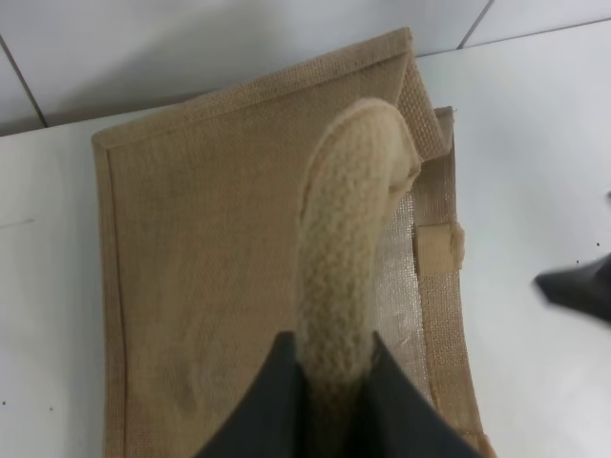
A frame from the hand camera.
* **point (x=34, y=265) distance from lens:** 440 mm
* **closer to camera (point (x=568, y=243) vs point (x=263, y=428)):** point (x=263, y=428)
* **point (x=18, y=56) depth value:** 360 mm
* **front-most of point (x=531, y=300), point (x=44, y=343):** point (x=44, y=343)
* **point (x=568, y=243) / point (x=44, y=343) distance:** 466 mm
* **point (x=28, y=136) camera range:** 459 mm
